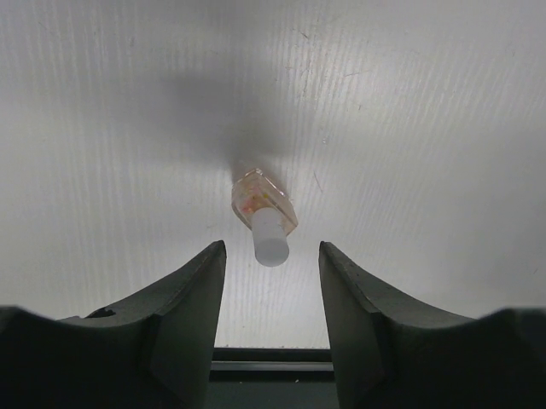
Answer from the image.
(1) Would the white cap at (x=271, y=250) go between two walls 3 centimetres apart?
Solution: yes
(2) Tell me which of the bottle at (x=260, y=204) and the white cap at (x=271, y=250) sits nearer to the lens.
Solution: That would be the white cap.
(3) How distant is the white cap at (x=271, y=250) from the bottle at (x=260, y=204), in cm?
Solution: Roughly 3 centimetres in a straight line.
